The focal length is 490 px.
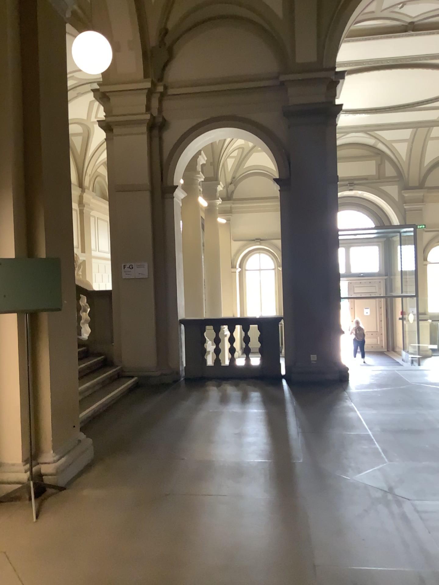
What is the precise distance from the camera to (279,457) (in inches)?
167

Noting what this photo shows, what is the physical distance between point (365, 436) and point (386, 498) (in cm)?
127

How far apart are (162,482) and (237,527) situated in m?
0.91

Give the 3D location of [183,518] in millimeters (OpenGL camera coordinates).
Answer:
(-236, -1543, -3221)

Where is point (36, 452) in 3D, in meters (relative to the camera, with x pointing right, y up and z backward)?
(-1.43, -1.31, -3.81)

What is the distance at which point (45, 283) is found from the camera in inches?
143

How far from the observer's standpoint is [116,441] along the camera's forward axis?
4777mm

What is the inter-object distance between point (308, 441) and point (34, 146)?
3.56m

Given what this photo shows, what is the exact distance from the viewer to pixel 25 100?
12.6 feet

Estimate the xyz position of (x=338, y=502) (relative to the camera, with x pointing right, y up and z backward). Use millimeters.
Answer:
(833, -1507, -3379)

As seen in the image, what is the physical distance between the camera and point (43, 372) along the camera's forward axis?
377 cm

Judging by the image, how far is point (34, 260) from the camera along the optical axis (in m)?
3.66

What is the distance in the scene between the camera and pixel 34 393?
148 inches

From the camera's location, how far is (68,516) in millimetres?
3285

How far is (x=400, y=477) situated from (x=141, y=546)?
2.05 metres

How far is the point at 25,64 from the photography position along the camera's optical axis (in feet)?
12.6
